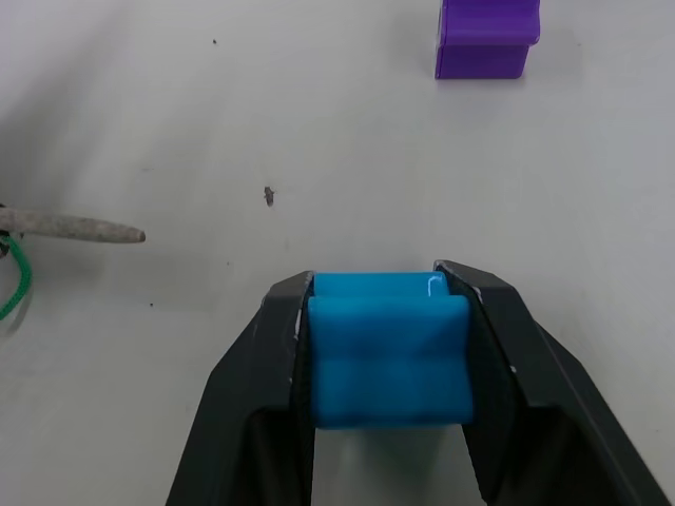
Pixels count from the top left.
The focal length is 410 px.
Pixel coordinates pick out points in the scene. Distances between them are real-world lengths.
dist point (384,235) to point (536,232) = 1.6 in
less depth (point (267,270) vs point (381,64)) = point (267,270)
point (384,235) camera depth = 4.5 in
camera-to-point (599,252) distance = 4.1 in
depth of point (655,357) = 3.7 in
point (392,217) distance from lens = 4.6 in
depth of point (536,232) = 4.3 in
